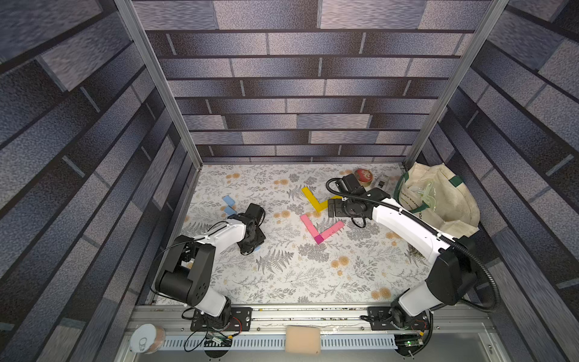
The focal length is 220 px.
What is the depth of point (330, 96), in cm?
97.7
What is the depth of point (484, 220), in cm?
76.8
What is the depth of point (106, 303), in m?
0.659
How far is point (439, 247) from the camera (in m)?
0.453
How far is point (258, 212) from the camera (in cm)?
79.0
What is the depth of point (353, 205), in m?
0.625
